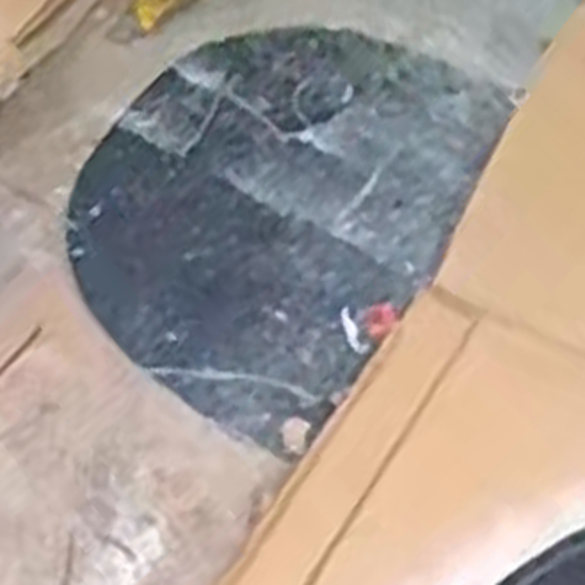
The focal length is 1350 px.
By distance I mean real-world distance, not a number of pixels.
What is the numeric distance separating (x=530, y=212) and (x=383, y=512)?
0.705ft

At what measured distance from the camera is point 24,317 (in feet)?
2.92

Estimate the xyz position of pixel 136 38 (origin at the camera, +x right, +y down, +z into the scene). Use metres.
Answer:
(-0.122, -0.199, 1.042)

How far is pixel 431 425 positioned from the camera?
2.722ft

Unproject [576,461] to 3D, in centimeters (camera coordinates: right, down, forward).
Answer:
(16.4, 9.7, 80.2)

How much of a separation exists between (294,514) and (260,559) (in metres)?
0.03

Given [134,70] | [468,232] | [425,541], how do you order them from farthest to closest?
[134,70], [468,232], [425,541]

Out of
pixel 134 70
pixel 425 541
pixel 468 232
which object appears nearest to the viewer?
pixel 425 541

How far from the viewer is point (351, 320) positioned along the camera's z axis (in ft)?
2.96

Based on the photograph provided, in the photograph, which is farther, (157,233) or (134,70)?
(134,70)

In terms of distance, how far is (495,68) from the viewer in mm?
1028

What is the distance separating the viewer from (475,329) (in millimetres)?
859

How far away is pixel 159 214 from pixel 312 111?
0.15 metres

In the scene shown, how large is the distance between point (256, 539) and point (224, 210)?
253 millimetres

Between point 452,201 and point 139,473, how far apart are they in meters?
0.31

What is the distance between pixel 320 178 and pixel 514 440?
25.7cm

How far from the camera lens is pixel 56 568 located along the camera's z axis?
785mm

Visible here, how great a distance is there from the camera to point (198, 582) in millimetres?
783

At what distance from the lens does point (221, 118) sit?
1003 mm

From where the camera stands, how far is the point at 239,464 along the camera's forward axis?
829 millimetres

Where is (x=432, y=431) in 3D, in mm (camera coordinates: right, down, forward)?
(84, 83, 828)

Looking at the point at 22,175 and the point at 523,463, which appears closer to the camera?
the point at 523,463
